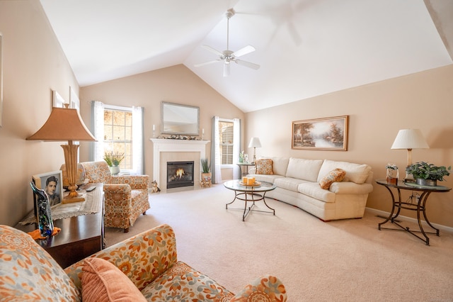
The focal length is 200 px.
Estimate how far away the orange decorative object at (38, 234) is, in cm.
113.2
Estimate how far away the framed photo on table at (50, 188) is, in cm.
159.9
